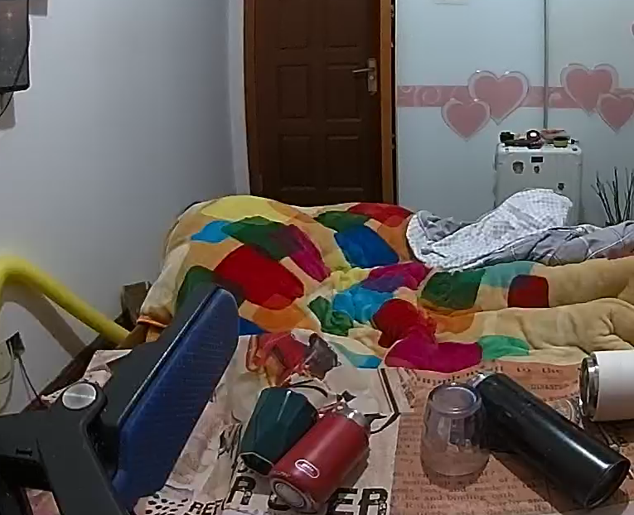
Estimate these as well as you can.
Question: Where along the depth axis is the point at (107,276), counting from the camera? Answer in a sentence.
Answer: Measured from the camera, the point at (107,276) is 185.8 cm away.

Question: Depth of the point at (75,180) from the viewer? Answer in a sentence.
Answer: The point at (75,180) lies at roughly 164.3 cm from the camera.

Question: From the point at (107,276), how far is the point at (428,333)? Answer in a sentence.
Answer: The point at (107,276) and the point at (428,333) are 140.6 cm apart.

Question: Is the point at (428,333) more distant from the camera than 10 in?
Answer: Yes

